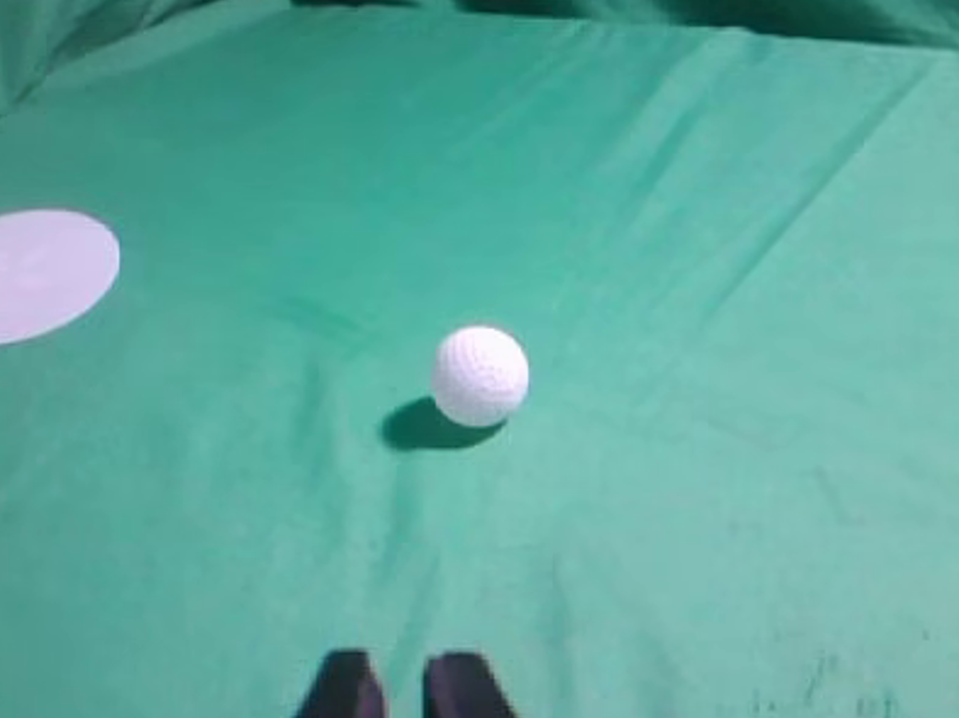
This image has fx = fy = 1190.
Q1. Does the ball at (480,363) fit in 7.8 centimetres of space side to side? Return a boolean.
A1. true

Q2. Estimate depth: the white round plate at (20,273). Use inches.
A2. ~27.2 inches

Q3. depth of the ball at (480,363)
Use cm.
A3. ~47.0 centimetres

